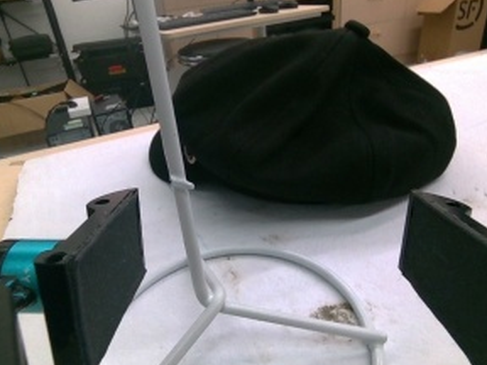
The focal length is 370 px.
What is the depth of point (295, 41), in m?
0.27
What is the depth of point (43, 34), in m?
2.63
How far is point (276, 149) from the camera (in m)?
0.25
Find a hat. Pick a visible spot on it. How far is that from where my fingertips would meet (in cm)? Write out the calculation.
Where the fingertips would meet: pixel (268, 218), depth ≈ 11.4 cm
Hat: pixel (315, 124), depth ≈ 25.1 cm
Ahead = object depth − fingertip depth = 25.1 − 11.4 = 13.7 cm
Right of the fingertips ≈ 4.4 cm
Down from the fingertips ≈ -5.6 cm
Distance = √(ahead² + right² + down²) = √(13.7² + 4.4² + (-5.6)²) = 15.4 cm
